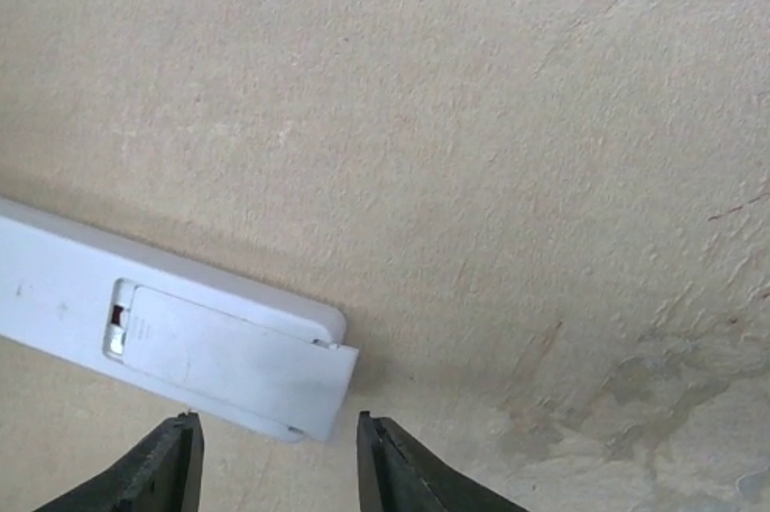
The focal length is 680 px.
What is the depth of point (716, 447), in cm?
17.2
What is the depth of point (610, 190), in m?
0.166
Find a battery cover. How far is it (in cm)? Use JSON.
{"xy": [239, 355], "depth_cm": 17.9}
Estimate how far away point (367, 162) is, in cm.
18.0
